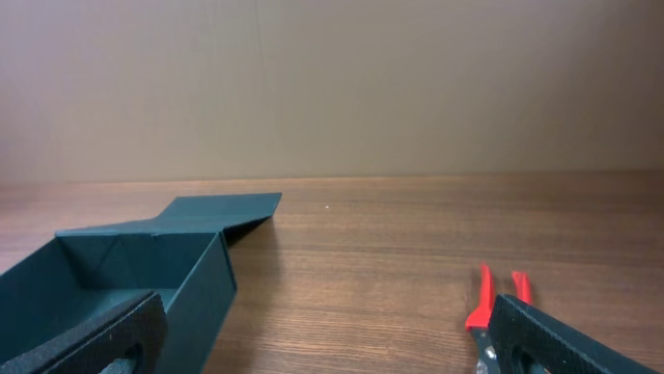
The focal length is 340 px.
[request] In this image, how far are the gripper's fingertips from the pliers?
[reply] ~33.3 centimeters
